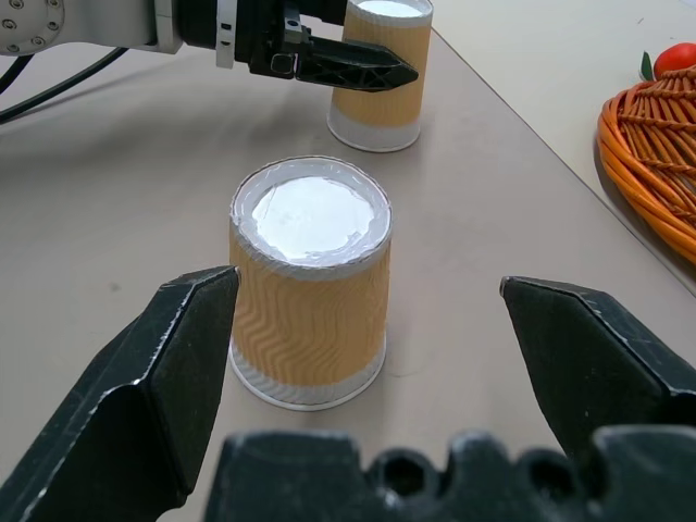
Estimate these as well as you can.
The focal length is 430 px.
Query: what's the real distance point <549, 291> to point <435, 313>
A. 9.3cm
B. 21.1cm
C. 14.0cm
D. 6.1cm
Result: C. 14.0cm
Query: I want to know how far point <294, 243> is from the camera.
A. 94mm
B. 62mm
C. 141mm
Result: C. 141mm
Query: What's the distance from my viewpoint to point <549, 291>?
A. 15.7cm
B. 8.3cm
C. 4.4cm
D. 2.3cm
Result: B. 8.3cm
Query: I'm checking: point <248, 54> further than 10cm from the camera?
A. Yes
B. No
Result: A. Yes
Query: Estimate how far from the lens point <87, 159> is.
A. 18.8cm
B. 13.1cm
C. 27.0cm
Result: C. 27.0cm
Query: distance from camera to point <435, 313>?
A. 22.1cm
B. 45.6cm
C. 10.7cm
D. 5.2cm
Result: A. 22.1cm
